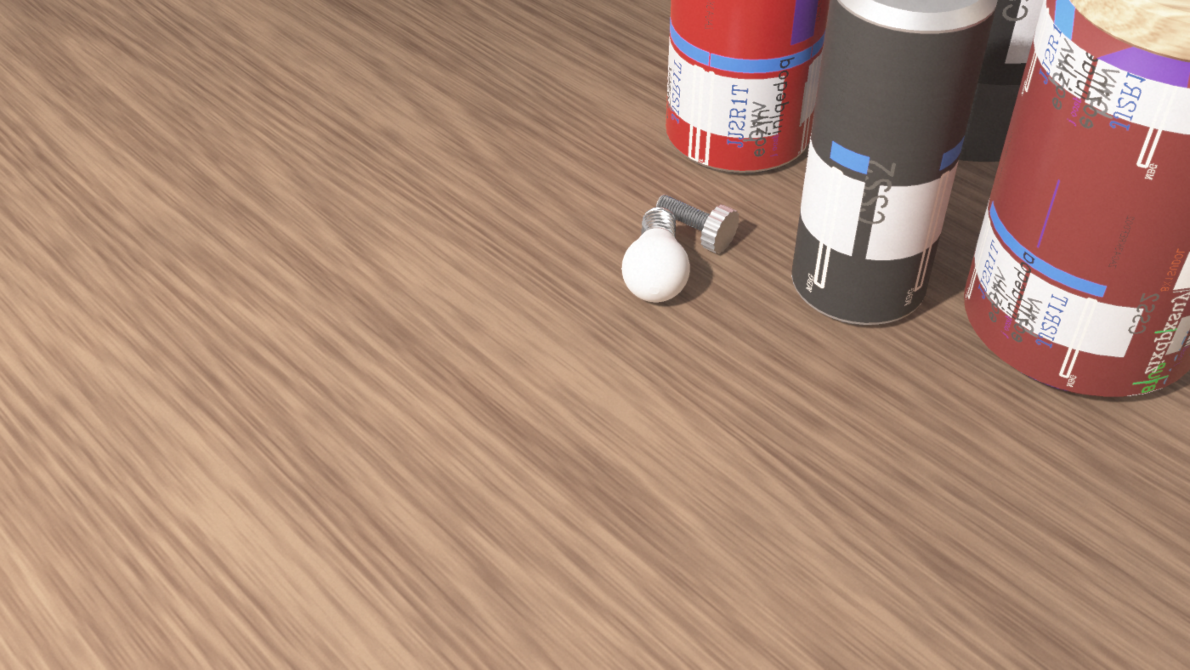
Query: Can you tell how far the bolt at 710,225 is from the camera?
Result: ~49.7 centimetres.
Query: I need the actual distance from point 641,260 to the bulb at 656,259, not the on-screen one.
Result: ~0.6 centimetres.
Query: What is the depth value of the bulb at 656,259?
Result: ~47.0 centimetres.
Query: Depth of point 1109,253 from the viewer?
Result: ~40.2 centimetres.
Query: what depth is point 1159,237 at
Result: ~39.2 centimetres.
Query: So how far is the bolt at 710,225 from point 1108,608?
Result: ~20.5 centimetres.
Query: How far back from the lens is point 1026,45?
Result: ~51.3 centimetres.
Query: Checking: how far is point 980,194 from my camera right now?
Result: ~53.8 centimetres.
